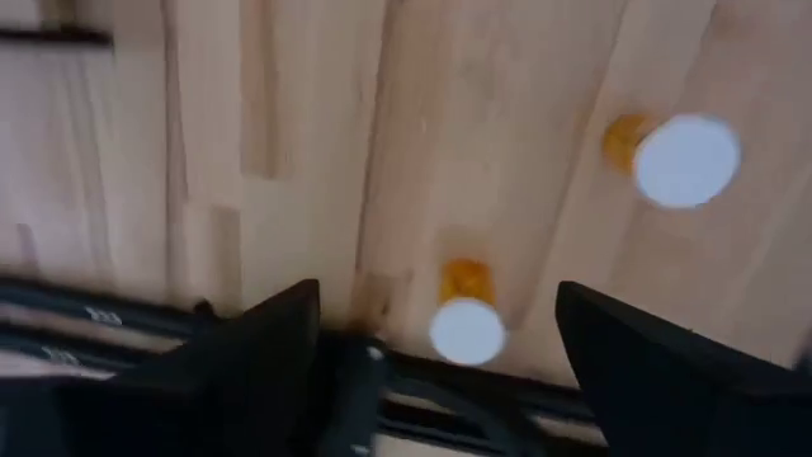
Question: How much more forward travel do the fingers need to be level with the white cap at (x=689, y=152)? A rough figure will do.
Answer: 11 cm forward.

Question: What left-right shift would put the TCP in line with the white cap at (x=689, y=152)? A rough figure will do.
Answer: 13 cm to the right, more or less.

